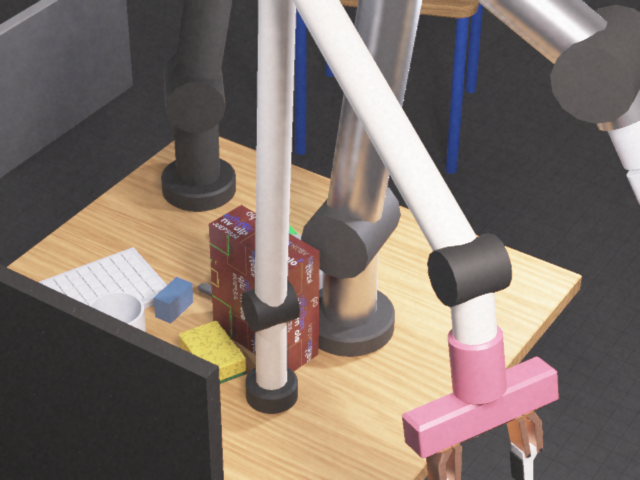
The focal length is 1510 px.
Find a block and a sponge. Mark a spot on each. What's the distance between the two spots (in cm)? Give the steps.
Block: pixel (173, 300), depth ≈ 220.9 cm
Sponge: pixel (215, 349), depth ≈ 213.3 cm
Gap in the image plane ≈ 9.4 cm
Depth gap = 220.9 − 213.3 = 7.6 cm
Distance = √(gap in the image plane² + depth gap²) = √(9.4² + 7.6²) = 12.1 cm
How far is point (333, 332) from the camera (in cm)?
216.0
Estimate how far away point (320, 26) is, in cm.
155.4
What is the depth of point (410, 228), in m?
2.415
